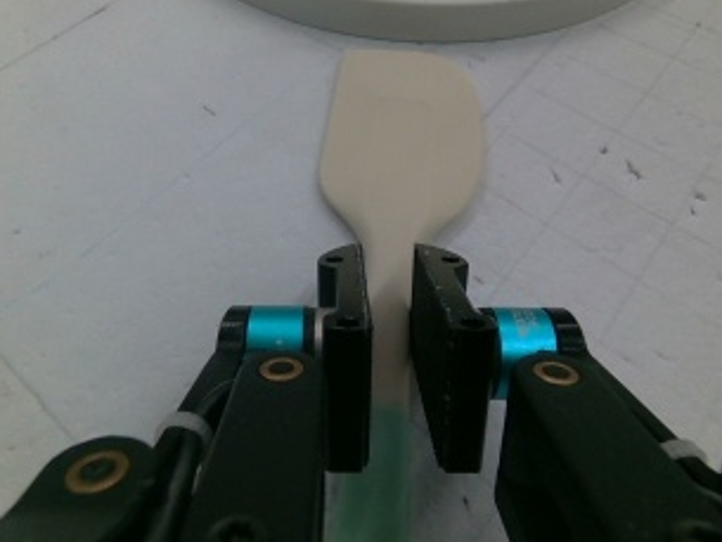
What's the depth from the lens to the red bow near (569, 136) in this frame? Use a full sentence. I'd need a view that shows the red bow, and this one doesn't.
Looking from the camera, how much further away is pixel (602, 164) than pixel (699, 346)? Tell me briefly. by 2.4 cm
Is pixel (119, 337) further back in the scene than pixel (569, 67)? no
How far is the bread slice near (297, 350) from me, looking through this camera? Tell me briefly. I don't see a bread slice.
